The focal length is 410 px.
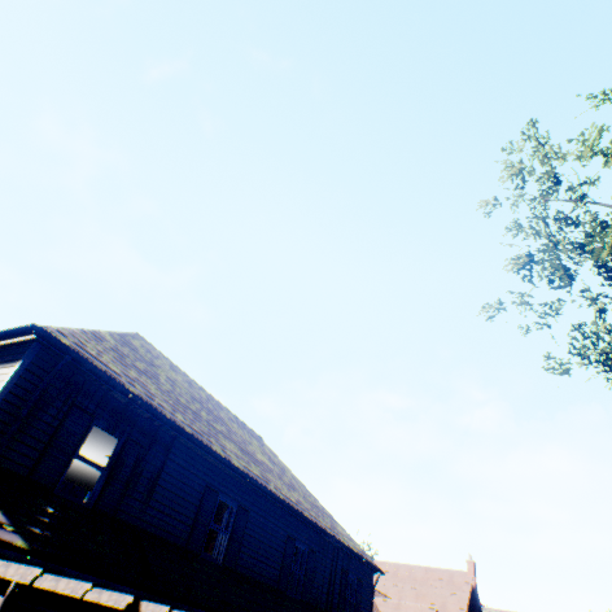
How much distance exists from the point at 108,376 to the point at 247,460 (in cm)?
730

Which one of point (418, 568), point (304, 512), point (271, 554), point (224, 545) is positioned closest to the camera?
point (224, 545)

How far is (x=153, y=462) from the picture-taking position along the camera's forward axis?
1127cm

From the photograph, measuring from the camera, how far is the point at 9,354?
925 centimetres

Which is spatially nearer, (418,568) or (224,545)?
(224,545)

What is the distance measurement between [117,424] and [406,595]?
37.1 metres

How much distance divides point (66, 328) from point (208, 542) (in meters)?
9.33

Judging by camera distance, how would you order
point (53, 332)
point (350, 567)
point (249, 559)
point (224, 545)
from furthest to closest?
point (350, 567)
point (249, 559)
point (224, 545)
point (53, 332)

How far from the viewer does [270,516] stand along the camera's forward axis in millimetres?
15300

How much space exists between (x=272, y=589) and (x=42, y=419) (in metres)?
10.2

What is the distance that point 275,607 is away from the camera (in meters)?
13.9

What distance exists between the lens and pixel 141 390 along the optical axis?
11.3m

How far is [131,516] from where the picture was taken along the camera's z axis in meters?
10.5

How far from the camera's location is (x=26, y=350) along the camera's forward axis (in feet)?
29.5

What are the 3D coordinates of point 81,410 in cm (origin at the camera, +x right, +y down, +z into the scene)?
(-505, 229, 967)

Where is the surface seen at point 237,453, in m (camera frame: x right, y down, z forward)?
(-2.40, 5.12, 15.30)

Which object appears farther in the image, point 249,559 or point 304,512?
point 304,512

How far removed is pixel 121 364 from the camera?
11.6 metres

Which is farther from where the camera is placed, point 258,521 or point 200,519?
point 258,521

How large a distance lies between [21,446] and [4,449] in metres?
0.30

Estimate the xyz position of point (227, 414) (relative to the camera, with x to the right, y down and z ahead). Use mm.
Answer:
(-3721, 5046, 20386)

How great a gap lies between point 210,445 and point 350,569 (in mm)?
11542

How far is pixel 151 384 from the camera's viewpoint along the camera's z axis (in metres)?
12.7
